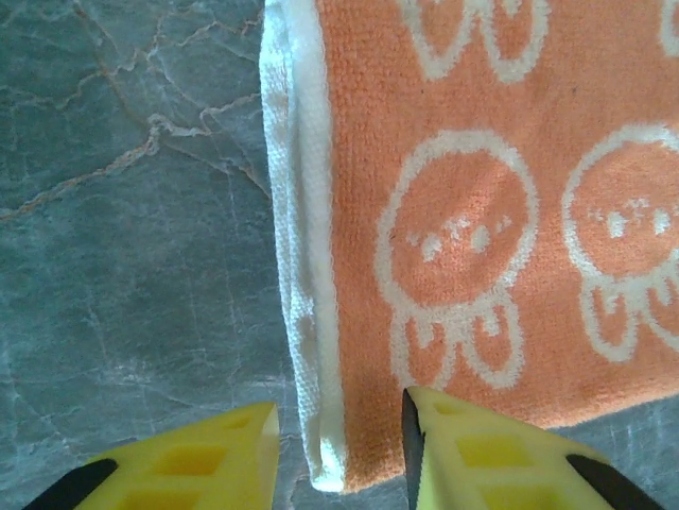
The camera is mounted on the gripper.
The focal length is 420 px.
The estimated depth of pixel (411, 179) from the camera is 0.108 m.
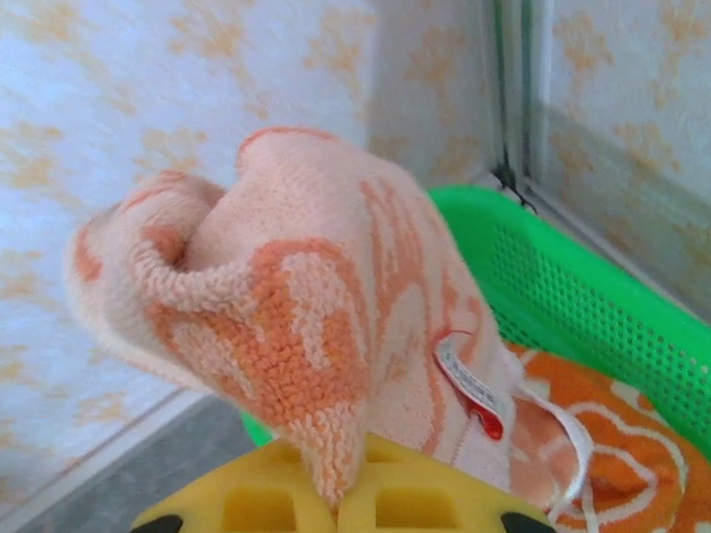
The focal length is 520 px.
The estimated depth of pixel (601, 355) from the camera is 0.403 m.
